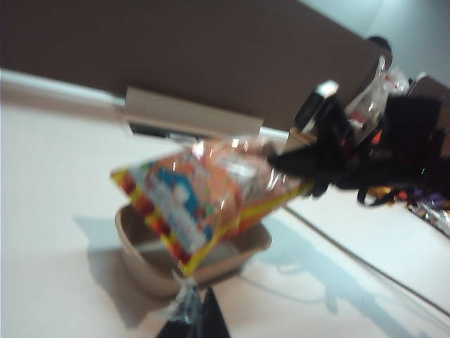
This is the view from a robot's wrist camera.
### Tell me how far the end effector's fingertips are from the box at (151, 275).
The gap is 21.3 cm.

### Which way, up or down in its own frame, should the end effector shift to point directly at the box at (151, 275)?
It's down.

